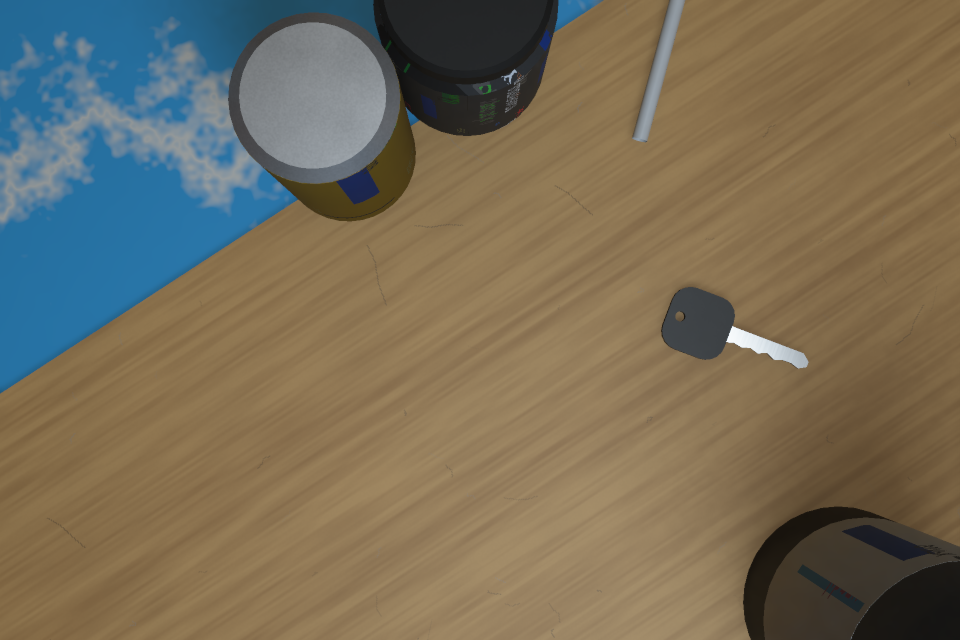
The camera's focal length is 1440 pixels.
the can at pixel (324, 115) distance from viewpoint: 17.3 inches
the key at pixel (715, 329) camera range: 22.4 inches
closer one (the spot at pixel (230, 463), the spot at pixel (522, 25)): the spot at pixel (522, 25)
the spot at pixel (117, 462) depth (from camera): 22.4 inches
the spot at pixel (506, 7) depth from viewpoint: 18.1 inches
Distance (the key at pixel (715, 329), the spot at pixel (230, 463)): 7.8 inches
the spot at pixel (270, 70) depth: 17.3 inches
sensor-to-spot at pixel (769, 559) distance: 21.6 inches
